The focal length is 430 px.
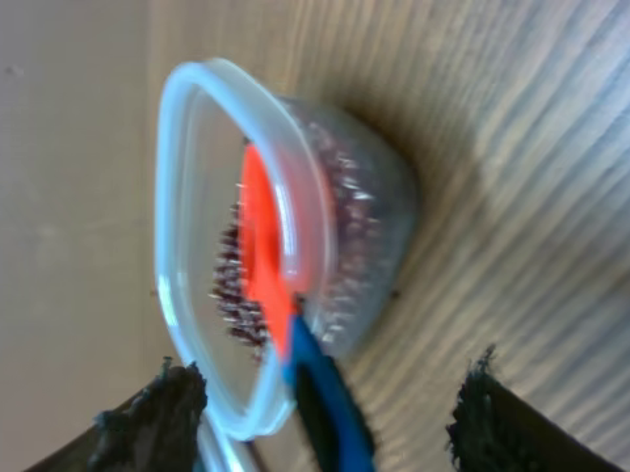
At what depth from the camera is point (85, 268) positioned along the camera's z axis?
57.5 centimetres

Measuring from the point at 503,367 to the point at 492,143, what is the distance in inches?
3.31

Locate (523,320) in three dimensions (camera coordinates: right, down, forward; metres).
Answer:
(0.074, 0.030, 0.148)

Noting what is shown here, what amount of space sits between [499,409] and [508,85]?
0.107 meters

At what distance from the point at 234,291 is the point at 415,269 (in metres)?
0.106

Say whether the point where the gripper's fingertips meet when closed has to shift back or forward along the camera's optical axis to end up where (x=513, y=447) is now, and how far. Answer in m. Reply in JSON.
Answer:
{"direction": "back", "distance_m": 0.027}

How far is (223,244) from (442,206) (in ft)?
0.419

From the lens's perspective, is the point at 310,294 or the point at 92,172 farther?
the point at 92,172

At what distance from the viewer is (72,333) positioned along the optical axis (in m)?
0.640

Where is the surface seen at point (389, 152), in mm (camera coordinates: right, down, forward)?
(30, -33, 170)

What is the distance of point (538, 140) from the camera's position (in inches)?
5.21

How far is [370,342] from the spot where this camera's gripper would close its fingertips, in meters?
0.131

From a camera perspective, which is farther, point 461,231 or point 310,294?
point 461,231

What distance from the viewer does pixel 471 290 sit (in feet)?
0.538

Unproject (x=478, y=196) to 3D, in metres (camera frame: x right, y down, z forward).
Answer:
(0.060, -0.015, 0.154)

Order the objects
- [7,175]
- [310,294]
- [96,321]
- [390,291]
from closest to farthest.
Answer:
[310,294] < [390,291] < [7,175] < [96,321]

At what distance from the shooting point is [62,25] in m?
0.384

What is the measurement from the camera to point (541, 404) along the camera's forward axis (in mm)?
148

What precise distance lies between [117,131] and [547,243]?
463mm

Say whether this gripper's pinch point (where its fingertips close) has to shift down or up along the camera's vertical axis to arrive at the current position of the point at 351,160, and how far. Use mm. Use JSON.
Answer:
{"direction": "up", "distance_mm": 61}

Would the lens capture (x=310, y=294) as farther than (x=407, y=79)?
No

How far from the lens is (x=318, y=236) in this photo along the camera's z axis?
0.123 meters

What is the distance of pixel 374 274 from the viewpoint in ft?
0.568

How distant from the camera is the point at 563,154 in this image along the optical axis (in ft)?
0.416

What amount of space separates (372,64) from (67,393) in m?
0.775

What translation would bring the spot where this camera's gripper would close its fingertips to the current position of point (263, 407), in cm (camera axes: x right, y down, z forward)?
(-2.5, 3.3, 7.3)

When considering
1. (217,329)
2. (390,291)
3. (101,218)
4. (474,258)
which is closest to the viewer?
(474,258)
